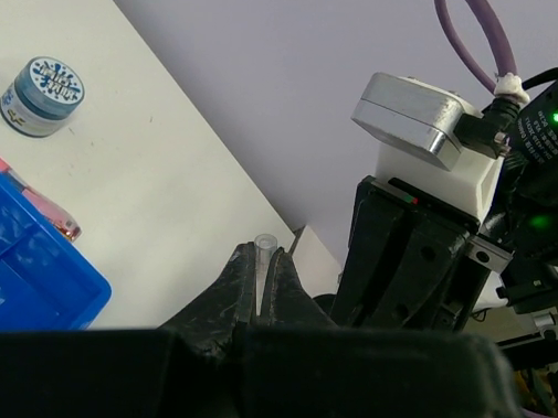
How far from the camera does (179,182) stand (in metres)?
0.67

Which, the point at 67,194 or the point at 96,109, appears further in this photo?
the point at 96,109

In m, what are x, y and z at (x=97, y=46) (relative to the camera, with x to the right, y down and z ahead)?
(-0.275, -0.247, 0.657)

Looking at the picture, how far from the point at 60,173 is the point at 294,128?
425 millimetres

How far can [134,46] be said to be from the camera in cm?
72.7

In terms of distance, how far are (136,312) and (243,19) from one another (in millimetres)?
510

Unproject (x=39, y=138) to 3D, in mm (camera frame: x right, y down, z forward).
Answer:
(-283, -84, 511)

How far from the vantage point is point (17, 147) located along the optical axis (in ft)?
1.59

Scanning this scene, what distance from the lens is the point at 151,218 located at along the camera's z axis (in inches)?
23.40

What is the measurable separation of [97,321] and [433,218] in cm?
39.7

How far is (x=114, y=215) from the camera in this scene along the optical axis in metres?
0.55

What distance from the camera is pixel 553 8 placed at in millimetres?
596

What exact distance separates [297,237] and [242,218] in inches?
6.24

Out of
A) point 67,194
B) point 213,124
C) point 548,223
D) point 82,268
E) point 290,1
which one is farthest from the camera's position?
point 213,124

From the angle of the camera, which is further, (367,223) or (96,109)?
(96,109)

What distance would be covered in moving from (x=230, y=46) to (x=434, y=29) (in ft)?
1.12

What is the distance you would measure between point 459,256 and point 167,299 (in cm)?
43.1

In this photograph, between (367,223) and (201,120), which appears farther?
(201,120)

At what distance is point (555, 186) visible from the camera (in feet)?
0.77

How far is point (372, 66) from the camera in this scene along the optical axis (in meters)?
0.72

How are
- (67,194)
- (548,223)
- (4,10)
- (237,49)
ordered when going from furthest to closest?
(237,49) > (4,10) > (67,194) > (548,223)

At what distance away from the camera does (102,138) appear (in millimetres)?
586

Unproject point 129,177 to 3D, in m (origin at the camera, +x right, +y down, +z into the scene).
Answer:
(-0.204, -0.044, 0.595)
